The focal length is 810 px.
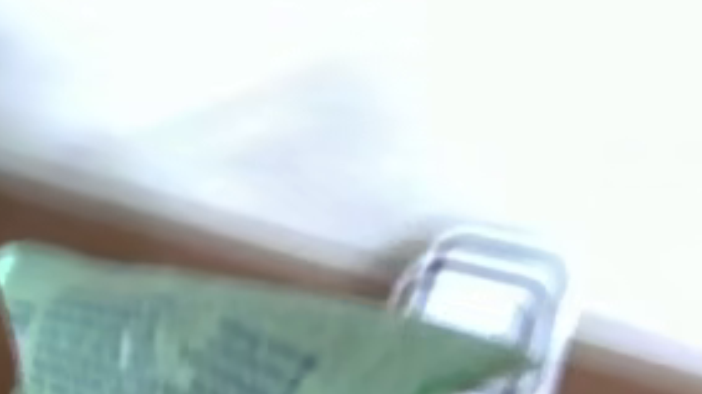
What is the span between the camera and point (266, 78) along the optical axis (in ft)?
1.629

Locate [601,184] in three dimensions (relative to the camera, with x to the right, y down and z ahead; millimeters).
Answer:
(133, -5, 452)

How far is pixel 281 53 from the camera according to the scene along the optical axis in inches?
18.77

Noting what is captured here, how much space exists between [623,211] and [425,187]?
11.5cm

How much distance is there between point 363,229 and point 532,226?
0.118m

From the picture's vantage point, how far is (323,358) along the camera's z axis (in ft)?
0.244

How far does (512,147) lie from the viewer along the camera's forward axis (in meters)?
0.458

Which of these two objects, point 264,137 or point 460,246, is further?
point 264,137

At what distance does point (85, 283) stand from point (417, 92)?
36.1 cm

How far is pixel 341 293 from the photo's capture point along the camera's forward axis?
0.559 meters

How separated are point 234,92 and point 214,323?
44.2 cm

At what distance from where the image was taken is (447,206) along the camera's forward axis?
509mm

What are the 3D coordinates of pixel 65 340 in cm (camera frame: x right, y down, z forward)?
(-4.0, 2.0, 10.9)

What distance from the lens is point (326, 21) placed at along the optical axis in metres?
0.449

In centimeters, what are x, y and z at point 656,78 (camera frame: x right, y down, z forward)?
(13.9, -5.4, 39.6)

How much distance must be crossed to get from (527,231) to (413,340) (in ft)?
1.419

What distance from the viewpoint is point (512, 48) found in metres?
0.415

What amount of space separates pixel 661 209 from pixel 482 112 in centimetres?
10.7

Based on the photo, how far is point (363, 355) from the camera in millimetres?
74
